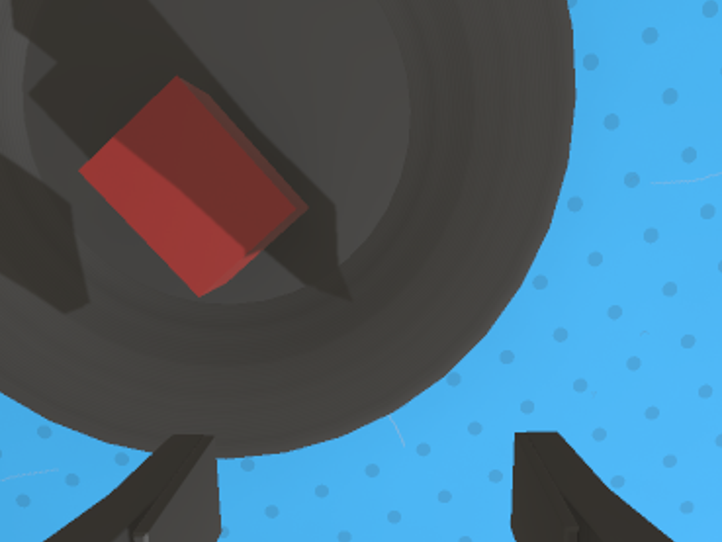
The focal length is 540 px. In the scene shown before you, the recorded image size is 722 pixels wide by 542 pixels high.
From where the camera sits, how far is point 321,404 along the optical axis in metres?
0.157

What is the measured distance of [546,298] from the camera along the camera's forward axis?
0.168 metres

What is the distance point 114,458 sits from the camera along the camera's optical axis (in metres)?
0.182

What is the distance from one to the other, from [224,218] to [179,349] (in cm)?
4.8

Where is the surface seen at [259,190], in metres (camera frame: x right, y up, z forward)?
(-0.025, 0.020, 0.140)

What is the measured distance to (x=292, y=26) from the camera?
15.8 centimetres

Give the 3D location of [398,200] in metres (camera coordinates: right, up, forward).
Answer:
(0.011, 0.021, 0.161)

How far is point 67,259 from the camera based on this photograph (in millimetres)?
167

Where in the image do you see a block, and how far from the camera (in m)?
[194,186], 0.141 m

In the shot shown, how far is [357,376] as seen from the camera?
0.514 ft

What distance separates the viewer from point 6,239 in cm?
16.3

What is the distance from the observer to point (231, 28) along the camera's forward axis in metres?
0.159
